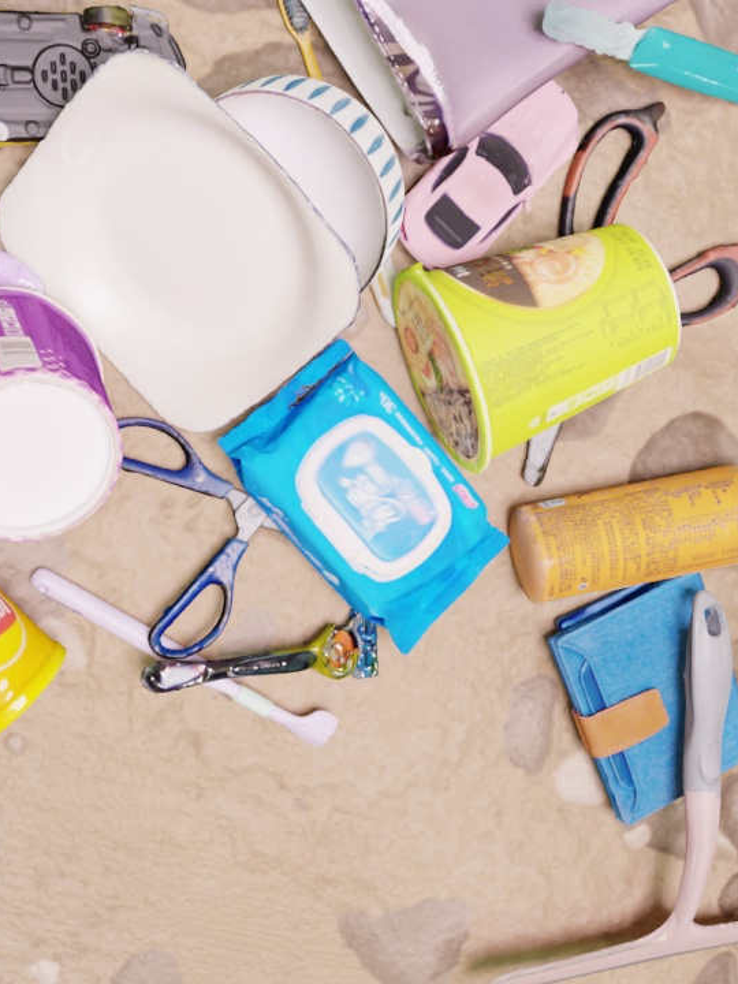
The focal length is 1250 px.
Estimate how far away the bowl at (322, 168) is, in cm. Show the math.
Edge pixels: (232, 88), (376, 274)
True size across the view: about 11.9 cm
Apparent size = sqrt((376 - 232)^2 + (274 - 88)^2) = 235 px
Depth = focal length * true size / apparent size = 1250 * 11.9 / 235 = 63.3 cm
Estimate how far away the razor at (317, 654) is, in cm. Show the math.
Edge pixels: (142, 671), (376, 653)
True size across the view: about 12.9 cm
Apparent size = sqrt((376 - 142)^2 + (671 - 653)^2) = 235 px
Depth = focal length * true size / apparent size = 1250 * 12.9 / 235 = 68.6 cm
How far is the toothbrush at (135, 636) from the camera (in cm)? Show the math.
Edge pixels: (29, 580), (331, 734)
True size across the view: about 18.8 cm
Apparent size = sqrt((331 - 29)^2 + (734 - 580)^2) = 339 px
Depth = focal length * true size / apparent size = 1250 * 18.8 / 339 = 69.3 cm
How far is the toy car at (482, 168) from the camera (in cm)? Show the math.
Edge pixels: (564, 91), (414, 259)
True size across the view: about 12.2 cm
Apparent size = sqrt((564 - 414)^2 + (259 - 91)^2) = 225 px
Depth = focal length * true size / apparent size = 1250 * 12.2 / 225 = 67.8 cm
